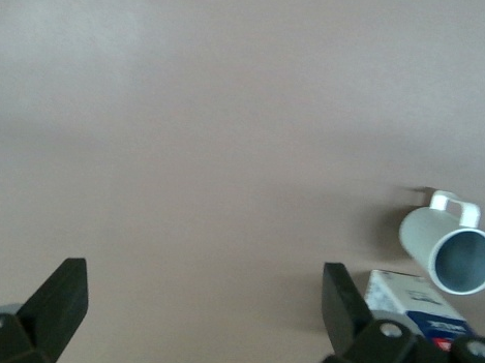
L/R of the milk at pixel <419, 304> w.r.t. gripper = right
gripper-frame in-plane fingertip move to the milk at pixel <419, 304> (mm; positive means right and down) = [243, 179]
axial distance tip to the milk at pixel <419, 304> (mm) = 314
